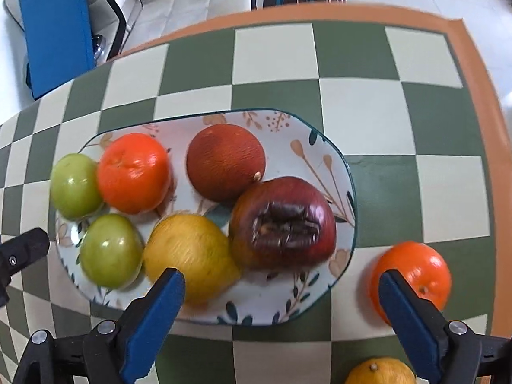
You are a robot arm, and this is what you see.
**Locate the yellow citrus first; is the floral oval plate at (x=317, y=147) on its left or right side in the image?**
right

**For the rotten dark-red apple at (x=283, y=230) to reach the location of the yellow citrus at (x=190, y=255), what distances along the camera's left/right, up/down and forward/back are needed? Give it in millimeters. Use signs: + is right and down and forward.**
[-54, +17, +10]

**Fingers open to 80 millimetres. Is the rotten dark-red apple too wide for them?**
no

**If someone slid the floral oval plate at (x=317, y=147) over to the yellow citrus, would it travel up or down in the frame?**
down

